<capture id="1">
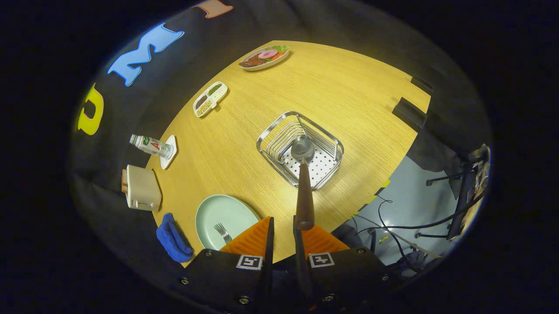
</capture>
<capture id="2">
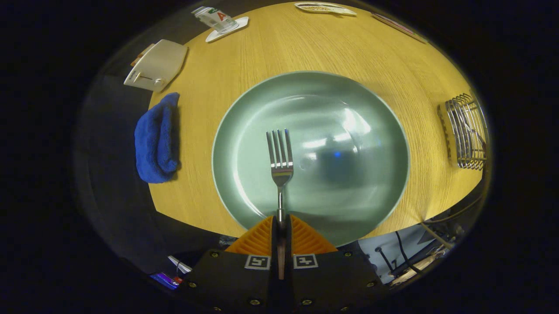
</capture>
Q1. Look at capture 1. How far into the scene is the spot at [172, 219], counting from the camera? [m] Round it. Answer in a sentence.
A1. The range from the camera to the spot at [172, 219] is 0.33 meters.

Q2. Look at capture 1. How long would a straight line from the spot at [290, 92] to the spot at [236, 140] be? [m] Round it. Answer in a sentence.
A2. The distance of the spot at [290, 92] from the spot at [236, 140] is about 0.21 meters.

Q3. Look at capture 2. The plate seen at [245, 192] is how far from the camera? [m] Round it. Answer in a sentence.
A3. The plate seen at [245, 192] is at a depth of 0.15 meters.

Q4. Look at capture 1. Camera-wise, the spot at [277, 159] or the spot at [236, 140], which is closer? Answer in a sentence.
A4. In the comparison between the spot at [277, 159] and the spot at [236, 140], the closer to the camera is the spot at [277, 159].

